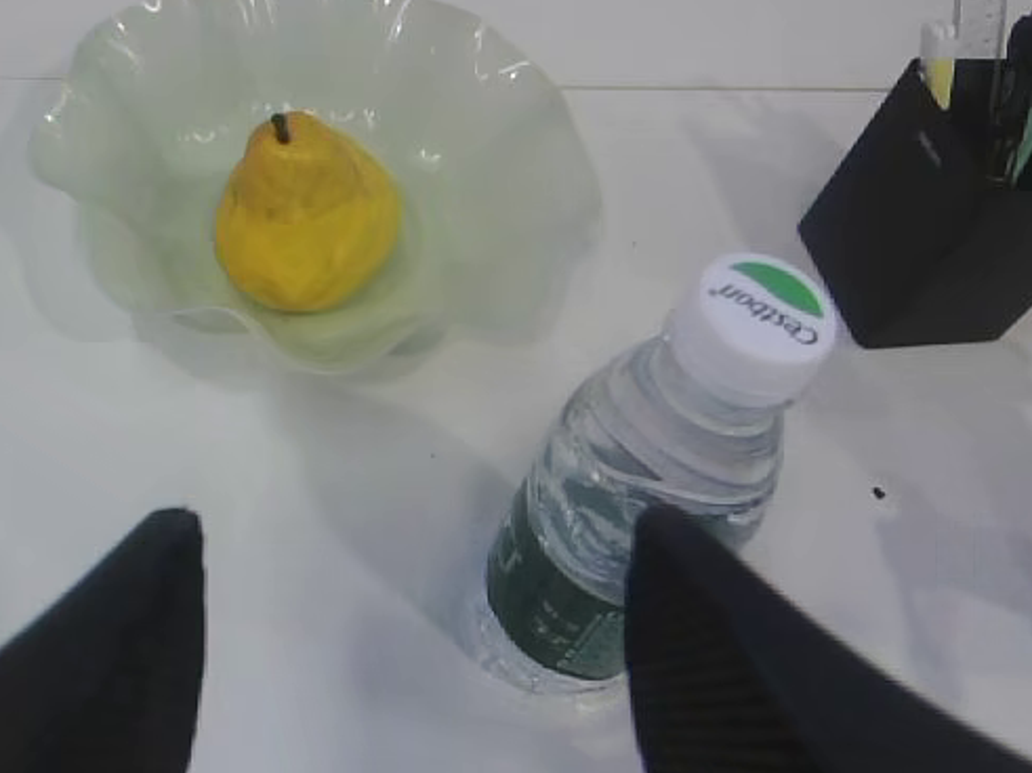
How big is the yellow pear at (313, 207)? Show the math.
True size ~ 7.0 cm
Endpoints: (265, 305), (348, 137)
Size in the image = sqrt((348 - 265)**2 + (305 - 137)**2) = 187 px
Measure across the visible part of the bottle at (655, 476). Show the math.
True size ~ 5.5 cm
Endpoints: (558, 422), (753, 530)
Size in the image = sqrt((753 - 558)**2 + (530 - 422)**2) = 223 px
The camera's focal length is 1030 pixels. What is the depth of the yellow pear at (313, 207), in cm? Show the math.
Depth = focal length * true size / size in the image = 1030 * 7.0 / 187 = 38.6 cm
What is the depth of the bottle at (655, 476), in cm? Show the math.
Depth = focal length * true size / size in the image = 1030 * 5.5 / 223 = 25.4 cm
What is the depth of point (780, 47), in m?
0.585
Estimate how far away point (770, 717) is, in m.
0.079
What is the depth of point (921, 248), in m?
0.416
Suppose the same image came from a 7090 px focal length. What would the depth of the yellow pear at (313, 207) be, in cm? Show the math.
Depth = focal length * true size / size in the image = 7090 * 7.0 / 187 = 265.4 cm
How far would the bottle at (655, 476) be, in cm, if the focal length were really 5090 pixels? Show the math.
Depth = focal length * true size / size in the image = 5090 * 5.5 / 223 = 125.5 cm
